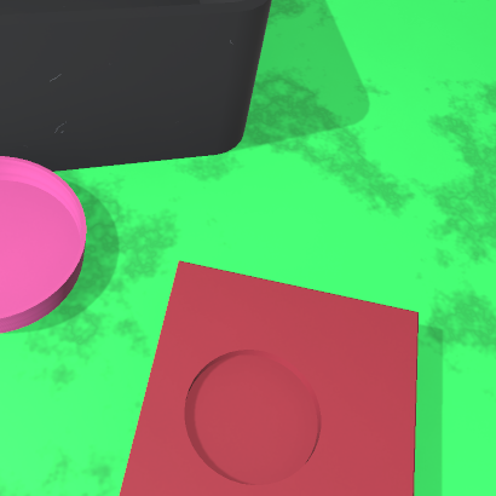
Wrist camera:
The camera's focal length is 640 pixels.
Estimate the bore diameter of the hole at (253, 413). about 3.4 centimeters
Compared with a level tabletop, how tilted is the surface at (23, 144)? about 90 degrees
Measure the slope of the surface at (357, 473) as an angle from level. about 0 degrees
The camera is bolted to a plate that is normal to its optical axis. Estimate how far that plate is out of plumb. about 57 degrees
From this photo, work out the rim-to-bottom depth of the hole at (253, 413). about 0.4 centimeters
